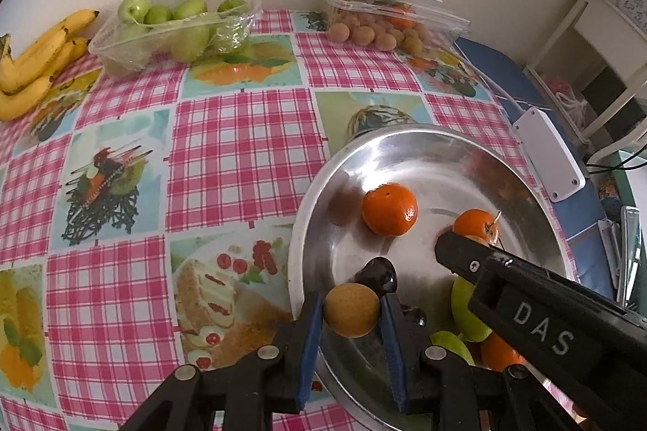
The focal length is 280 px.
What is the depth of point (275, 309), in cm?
15.9
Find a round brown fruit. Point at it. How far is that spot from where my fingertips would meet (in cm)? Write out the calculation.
Where the fingertips would meet: at (347, 299), depth ≈ 13.1 cm
Round brown fruit: at (352, 305), depth ≈ 11.1 cm
Forward = object depth - fingertip depth = 11.1 - 13.1 = -2.0 cm
Right of the fingertips ≈ 0.2 cm
Down from the fingertips ≈ -0.2 cm
Distance = sqrt(forward^2 + right^2 + down^2) = sqrt((-2.0)^2 + 0.2^2 + (-0.2)^2) = 2.0 cm
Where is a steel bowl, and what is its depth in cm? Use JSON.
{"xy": [452, 175], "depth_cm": 22.6}
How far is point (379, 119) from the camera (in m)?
0.24
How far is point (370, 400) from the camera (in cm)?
13.0
